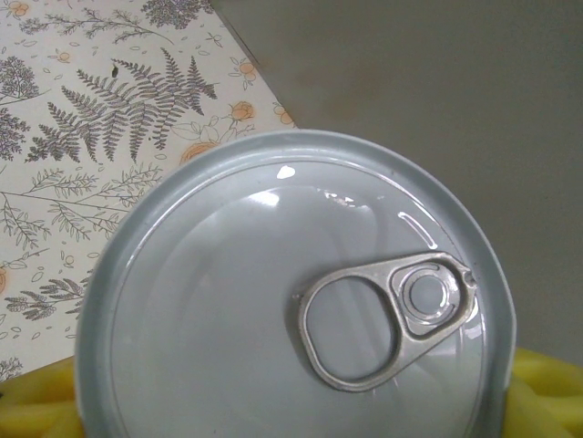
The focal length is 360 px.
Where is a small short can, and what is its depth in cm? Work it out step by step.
Pixel: (273, 310)
Edge pixels: (90, 284), (506, 284)
Size in pixels = 506 - 90 = 416 px
Real size: about 8.3 cm
Distance = focal length * real size / size in pixels = 360 * 8.3 / 416 = 7.2 cm
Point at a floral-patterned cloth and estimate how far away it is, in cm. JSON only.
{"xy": [91, 137], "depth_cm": 28.4}
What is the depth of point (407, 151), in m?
0.184
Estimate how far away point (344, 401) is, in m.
0.069
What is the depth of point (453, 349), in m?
0.072
